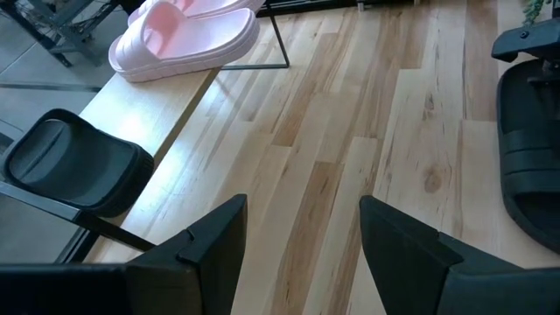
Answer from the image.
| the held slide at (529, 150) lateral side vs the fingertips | right |
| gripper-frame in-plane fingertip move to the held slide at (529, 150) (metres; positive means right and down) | [0.233, 0.030] |
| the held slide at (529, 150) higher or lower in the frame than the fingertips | higher |
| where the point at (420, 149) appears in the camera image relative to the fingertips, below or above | above |
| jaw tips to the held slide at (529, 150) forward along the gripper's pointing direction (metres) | 0.167 |
